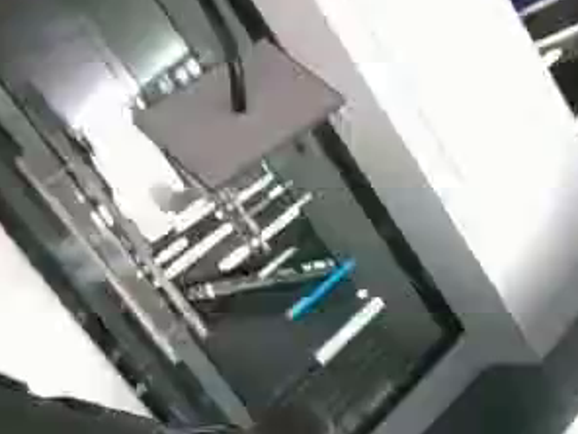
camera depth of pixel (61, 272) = 3.25 m
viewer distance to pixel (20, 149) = 3.27 m
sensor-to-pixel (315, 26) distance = 3.49 m
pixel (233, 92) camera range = 1.52 m
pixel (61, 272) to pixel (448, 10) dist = 1.89 m
